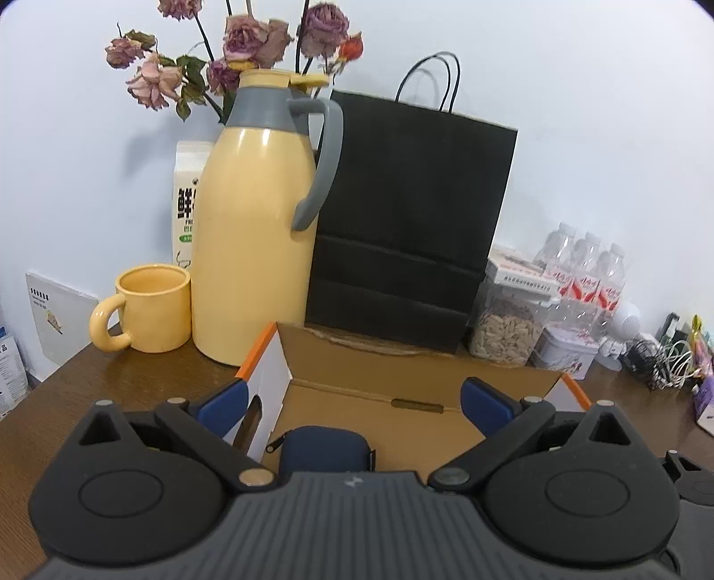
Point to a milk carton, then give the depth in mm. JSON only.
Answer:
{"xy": [187, 196], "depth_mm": 373}

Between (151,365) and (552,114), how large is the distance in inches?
27.36

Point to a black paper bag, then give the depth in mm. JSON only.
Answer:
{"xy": [411, 223], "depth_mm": 429}

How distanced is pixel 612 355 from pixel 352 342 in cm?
56.7

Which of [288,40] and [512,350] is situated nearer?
[288,40]

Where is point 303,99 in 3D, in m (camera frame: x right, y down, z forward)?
(-0.048, -0.185, 0.268)

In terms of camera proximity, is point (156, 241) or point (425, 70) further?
point (156, 241)

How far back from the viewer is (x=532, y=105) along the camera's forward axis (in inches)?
17.07

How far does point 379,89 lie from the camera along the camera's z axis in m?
0.458

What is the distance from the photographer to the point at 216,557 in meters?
0.036

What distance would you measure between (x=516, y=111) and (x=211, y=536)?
0.606m

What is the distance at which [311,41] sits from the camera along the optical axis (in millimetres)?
289

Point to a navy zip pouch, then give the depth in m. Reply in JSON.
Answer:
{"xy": [323, 448], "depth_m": 0.239}

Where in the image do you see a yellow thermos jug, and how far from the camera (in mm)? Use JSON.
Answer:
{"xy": [254, 232], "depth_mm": 300}

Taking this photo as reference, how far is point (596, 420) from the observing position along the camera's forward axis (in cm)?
7.2

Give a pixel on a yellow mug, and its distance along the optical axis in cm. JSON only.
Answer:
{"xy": [152, 308], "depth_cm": 31.4}

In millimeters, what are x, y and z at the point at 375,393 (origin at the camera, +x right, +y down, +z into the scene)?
(22, 101, 344)

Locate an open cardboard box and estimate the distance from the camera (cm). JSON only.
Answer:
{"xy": [401, 370], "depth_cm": 32.9}

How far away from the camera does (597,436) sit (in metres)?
0.075

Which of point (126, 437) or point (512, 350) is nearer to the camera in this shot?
point (126, 437)

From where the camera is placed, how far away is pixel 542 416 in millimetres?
82

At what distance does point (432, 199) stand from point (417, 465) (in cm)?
31.6

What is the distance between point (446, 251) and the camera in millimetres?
431
